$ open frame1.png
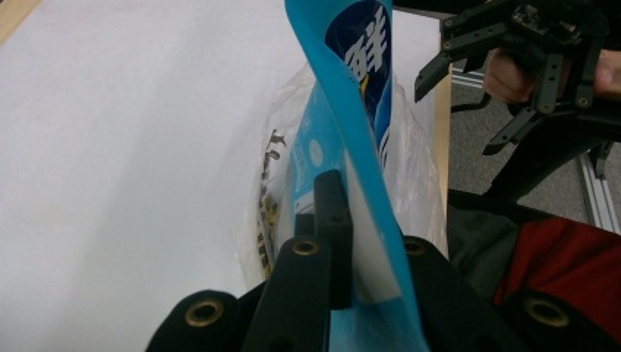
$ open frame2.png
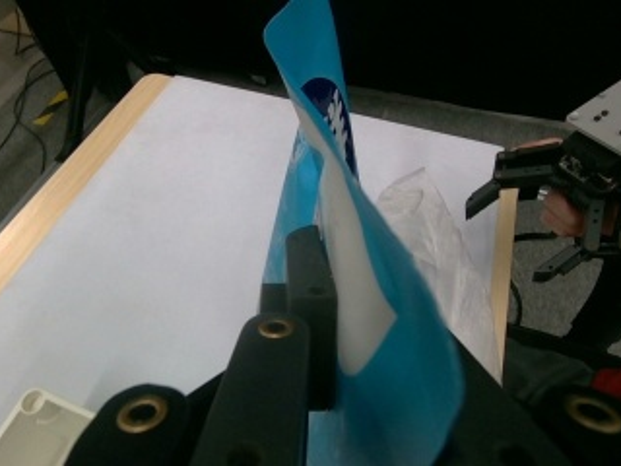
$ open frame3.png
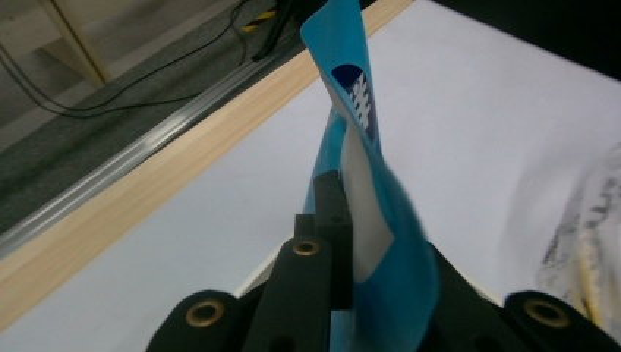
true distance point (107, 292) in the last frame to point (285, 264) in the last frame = 0.303 metres
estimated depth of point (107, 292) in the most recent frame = 0.292 metres
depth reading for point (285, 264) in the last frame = 0.066 metres
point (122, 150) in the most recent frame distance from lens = 1.175 metres
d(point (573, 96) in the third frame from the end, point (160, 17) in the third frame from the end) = 0.443 metres
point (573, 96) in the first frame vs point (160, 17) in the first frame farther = Point (160, 17) in the first frame
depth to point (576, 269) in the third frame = 0.292 metres
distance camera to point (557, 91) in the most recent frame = 0.476 metres
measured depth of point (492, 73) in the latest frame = 0.489 metres
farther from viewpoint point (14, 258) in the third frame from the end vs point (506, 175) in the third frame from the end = Point (506, 175) in the third frame from the end
